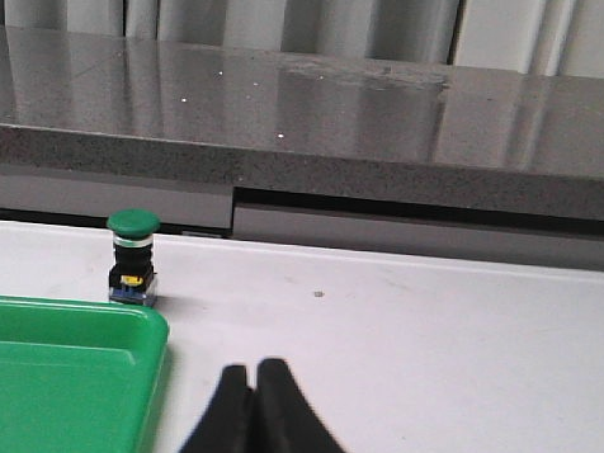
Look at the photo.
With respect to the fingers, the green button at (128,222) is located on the left.
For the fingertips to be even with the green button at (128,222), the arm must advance 0.344 m.
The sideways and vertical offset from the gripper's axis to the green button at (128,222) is 0.093 m to the left and 0.080 m down.
